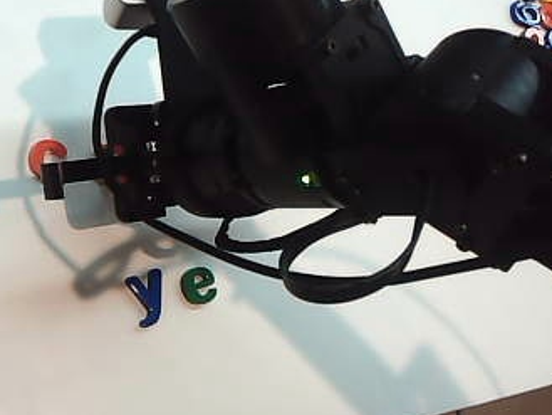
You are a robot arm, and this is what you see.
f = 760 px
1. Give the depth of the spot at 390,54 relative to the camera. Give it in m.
0.293 m
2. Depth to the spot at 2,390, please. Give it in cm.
41.3 cm
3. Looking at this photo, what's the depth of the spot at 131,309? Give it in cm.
46.0 cm
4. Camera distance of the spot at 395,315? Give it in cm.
56.0 cm
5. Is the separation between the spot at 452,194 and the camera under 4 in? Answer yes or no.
No
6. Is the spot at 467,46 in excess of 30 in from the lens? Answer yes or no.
No
